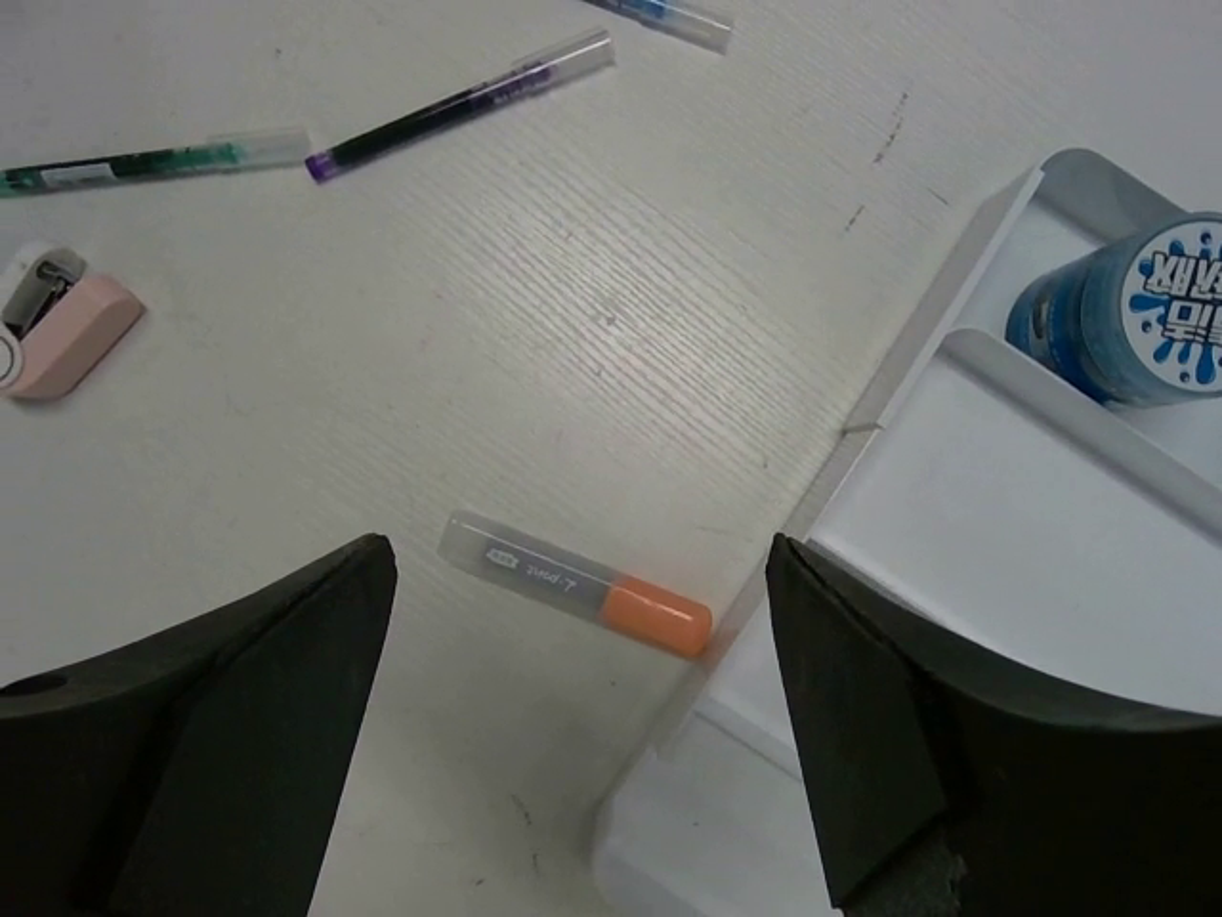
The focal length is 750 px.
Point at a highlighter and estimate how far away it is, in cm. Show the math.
Position in the image: (503, 554)
Endpoints: (445, 533), (708, 637)
Apparent span = sqrt((708 - 445)^2 + (637 - 533)^2) = 283 px
True span ≈ 11.9 cm
Depth = focal length * true span / apparent span = 750 * 11.9 / 283 = 31.5 cm
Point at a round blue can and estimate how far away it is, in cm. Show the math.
Position in the image: (1127, 319)
Endpoints: (1114, 243), (1114, 402)
Apparent span = 402 - 243 = 159 px
True span ≈ 5.7 cm
Depth = focal length * true span / apparent span = 750 * 5.7 / 159 = 26.9 cm
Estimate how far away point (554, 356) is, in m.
0.324
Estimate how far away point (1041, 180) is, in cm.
28.2
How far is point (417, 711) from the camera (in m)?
0.323
